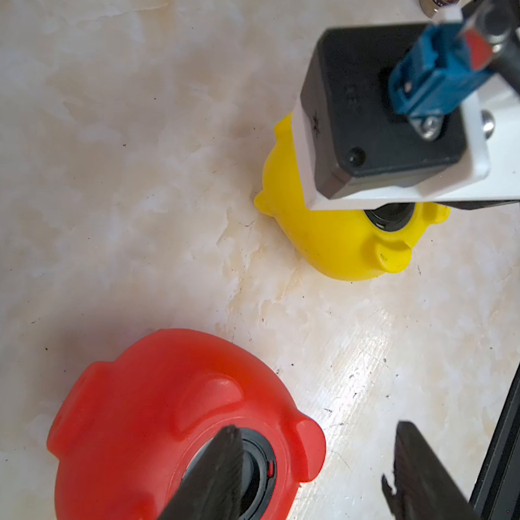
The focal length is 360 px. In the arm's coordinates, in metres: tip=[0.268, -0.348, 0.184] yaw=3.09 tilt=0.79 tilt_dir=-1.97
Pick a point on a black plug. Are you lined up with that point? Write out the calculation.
Black plug: at (262, 469)
Spot straight below the gripper: (258, 405)
Error right in the picture ≈ 0.004 m
Error up in the picture ≈ -0.027 m
Picture right, in the arm's axes = (cos(yaw), sin(yaw)) = (cos(3.09), sin(3.09)) = (-0.999, 0.052)
Picture up, in the arm's axes = (-sin(yaw), cos(yaw)) = (-0.052, -0.999)
Move = error right × picture right + error up × picture up = 0.004 × (-0.999, 0.052) + (-0.027) × (-0.052, -0.999) = (-0.003, 0.027) m
Goal = tip + move = (0.268, -0.348) + (-0.003, 0.027) = (0.265, -0.321) m
Length of the move = √((-0.003)² + 0.027²) = 0.027 m
Lined up (within 0.02 m)? 0.027 ≥ 0.02, so no
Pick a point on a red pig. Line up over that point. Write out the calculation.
Red pig: at (153, 436)
Spot straight below the gripper: (258, 405)
Error right in the picture ≈ -0.043 m
Error up in the picture ≈ -0.008 m
Picture right, in the arm's axes = (cos(yaw), sin(yaw)) = (cos(3.09), sin(3.09)) = (-0.999, 0.052)
Picture up, in the arm's axes = (-sin(yaw), cos(yaw)) = (-0.052, -0.999)
Move = error right × picture right + error up × picture up = -0.043 × (-0.999, 0.052) + (-0.008) × (-0.052, -0.999) = (0.043, 0.006) m
Goal = tip + move = (0.268, -0.348) + (0.043, 0.006) = (0.311, -0.342) m
Length of the move = √(0.043² + 0.006²) = 0.043 m
Lined up before the move (within 0.02 m)? 0.043 ≥ 0.02, so no
